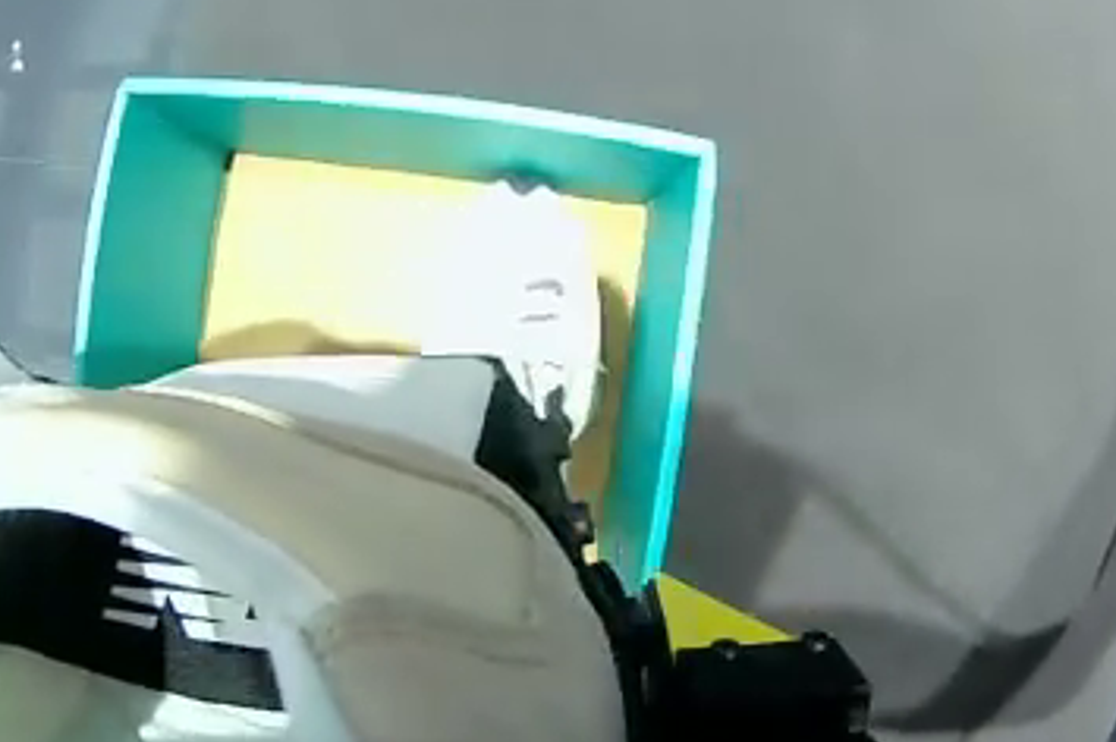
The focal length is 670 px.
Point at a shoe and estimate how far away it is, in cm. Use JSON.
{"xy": [517, 284], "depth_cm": 33.9}
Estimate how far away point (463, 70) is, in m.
0.406
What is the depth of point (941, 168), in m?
0.456
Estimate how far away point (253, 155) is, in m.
0.379
